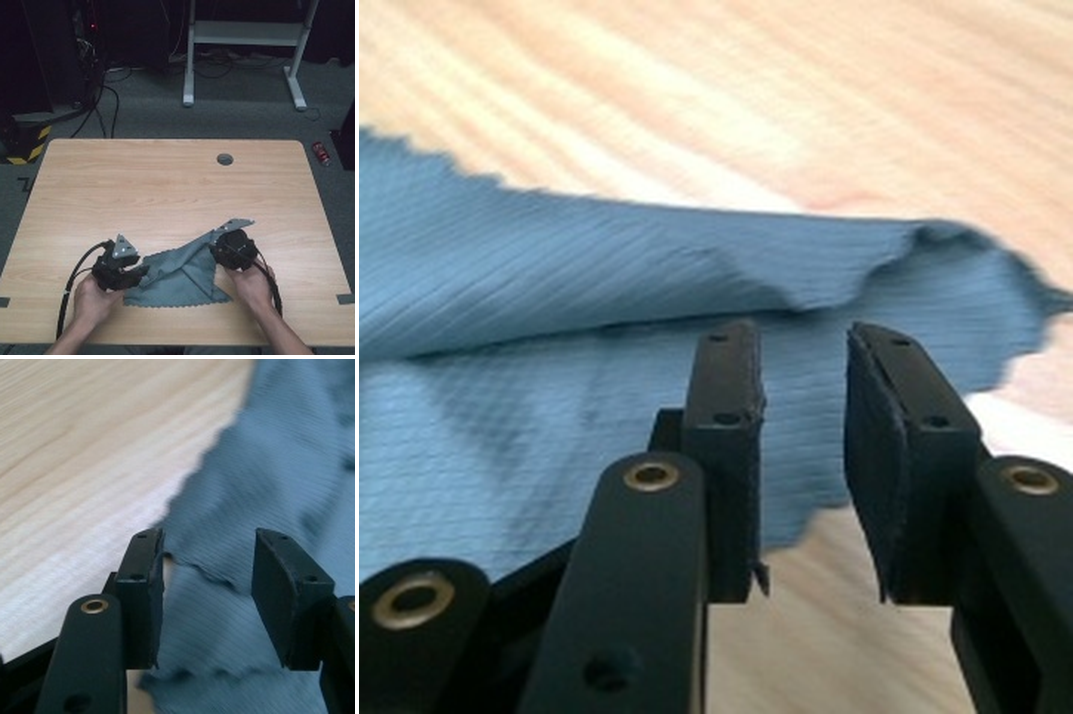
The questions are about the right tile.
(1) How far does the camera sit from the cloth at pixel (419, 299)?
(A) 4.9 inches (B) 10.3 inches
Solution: (A)
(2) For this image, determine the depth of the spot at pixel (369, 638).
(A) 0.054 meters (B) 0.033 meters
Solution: (A)
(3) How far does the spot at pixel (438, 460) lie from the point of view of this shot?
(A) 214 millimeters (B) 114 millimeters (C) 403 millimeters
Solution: (B)
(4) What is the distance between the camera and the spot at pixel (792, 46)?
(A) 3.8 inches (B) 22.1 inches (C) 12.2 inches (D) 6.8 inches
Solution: (D)
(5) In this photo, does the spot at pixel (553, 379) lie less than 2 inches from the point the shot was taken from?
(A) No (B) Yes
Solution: (A)
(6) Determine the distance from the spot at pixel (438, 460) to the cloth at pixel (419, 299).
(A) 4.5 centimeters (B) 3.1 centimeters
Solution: (B)
